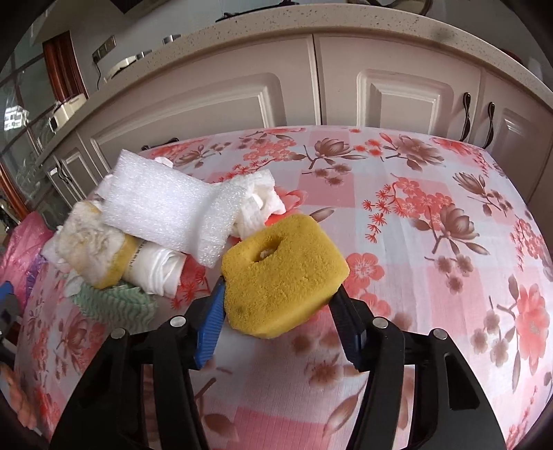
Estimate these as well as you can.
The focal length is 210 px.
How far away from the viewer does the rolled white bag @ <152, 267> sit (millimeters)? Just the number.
128

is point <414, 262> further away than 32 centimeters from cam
nope

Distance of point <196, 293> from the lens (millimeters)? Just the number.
148

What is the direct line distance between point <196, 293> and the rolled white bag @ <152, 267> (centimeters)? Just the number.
3.9

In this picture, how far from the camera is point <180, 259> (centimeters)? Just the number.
14.7

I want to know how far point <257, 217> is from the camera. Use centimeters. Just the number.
14.8

